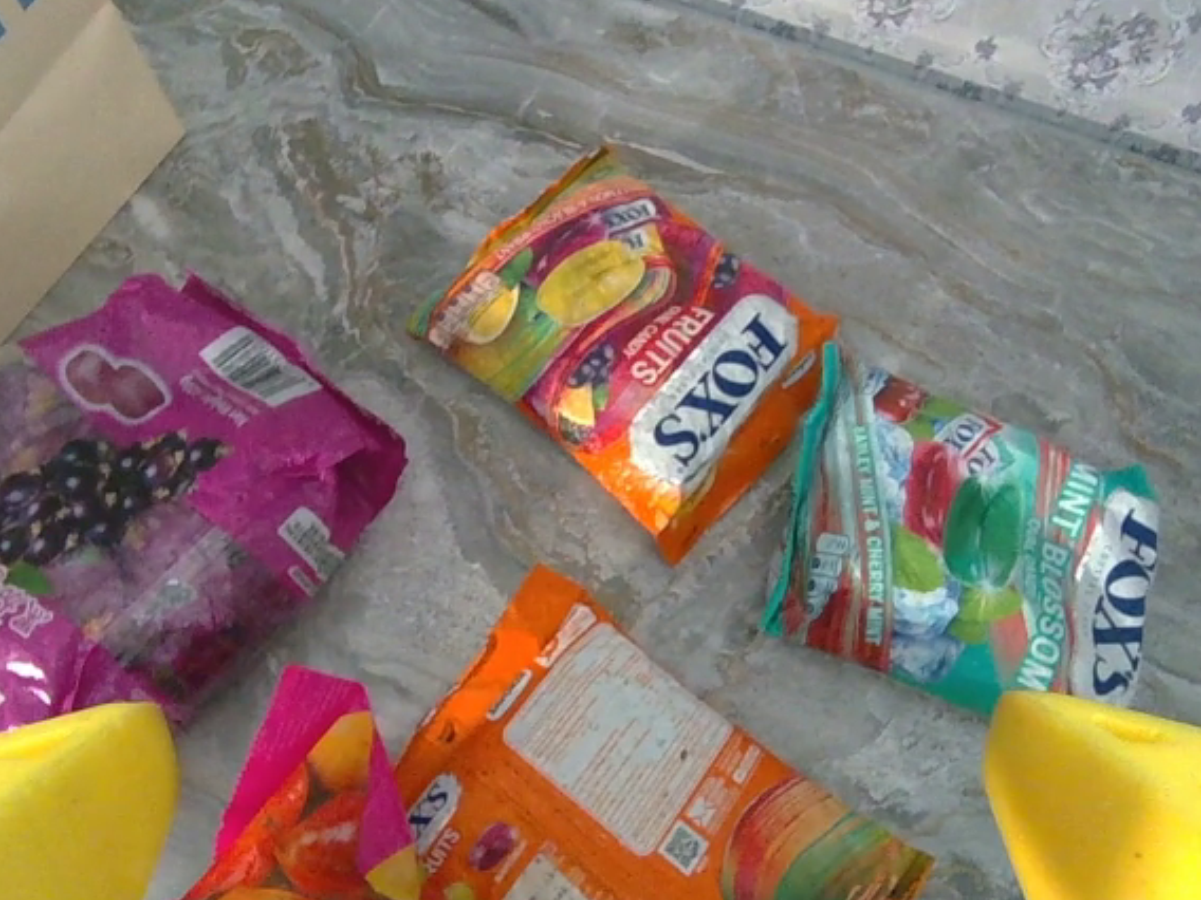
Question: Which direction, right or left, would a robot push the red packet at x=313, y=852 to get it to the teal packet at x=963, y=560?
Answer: Right

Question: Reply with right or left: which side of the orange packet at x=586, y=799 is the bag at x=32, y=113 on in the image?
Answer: Left

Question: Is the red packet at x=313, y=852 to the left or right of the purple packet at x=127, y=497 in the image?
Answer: Right

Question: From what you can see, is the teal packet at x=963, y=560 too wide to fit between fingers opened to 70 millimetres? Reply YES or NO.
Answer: YES

